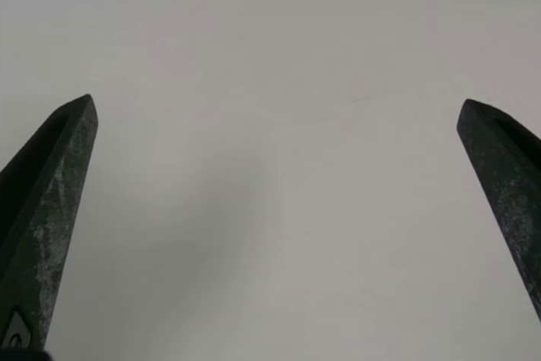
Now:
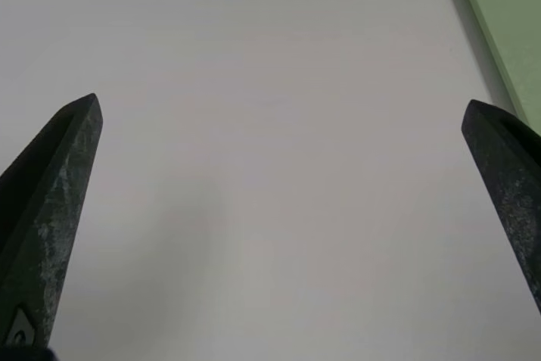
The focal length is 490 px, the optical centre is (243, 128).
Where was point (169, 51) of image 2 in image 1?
[255, 40]
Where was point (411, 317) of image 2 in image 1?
[496, 339]
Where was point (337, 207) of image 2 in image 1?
[422, 215]
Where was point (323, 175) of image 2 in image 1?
[410, 180]
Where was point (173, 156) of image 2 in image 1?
[255, 149]
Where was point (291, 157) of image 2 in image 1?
[376, 157]
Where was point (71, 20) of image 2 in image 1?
[158, 4]
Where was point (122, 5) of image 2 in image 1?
out of view
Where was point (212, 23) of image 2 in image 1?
[300, 11]
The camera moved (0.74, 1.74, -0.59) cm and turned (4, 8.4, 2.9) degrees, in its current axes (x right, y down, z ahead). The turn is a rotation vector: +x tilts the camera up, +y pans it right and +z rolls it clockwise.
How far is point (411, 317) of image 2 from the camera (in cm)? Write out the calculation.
Same point in image 1: (496, 339)
Lens distortion: small
Without the rotation = (496, 339) rotated by (-4, -8.4, -2.9) degrees = (428, 355)
Shift in y = 355 - 317 = 38 px
Pixels from centre = 355 - 128 = 227 px
Depth = (focal length × move down - pixels from centre × move ahead) / shift = (490 × 1.74 - 227 × (-0.59)) / 38 = (852.6 - (-133.93)) / 38 = 986.53 / 38 = 26.0 cm
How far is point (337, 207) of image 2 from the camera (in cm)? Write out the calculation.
Same point in image 1: (422, 215)
Lens distortion: small
Without the rotation = (422, 215) rotated by (-4, -8.4, -2.9) degrees = (351, 239)
Shift in y = 239 - 207 = 32 px
Pixels from centre = 239 - 128 = 111 px
Depth = (focal length × move down - pixels from centre × move ahead) / shift = (490 × 1.74 - 111 × (-0.59)) / 32 = (852.6 - (-65.49)) / 32 = 918.09 / 32 = 28.7 cm
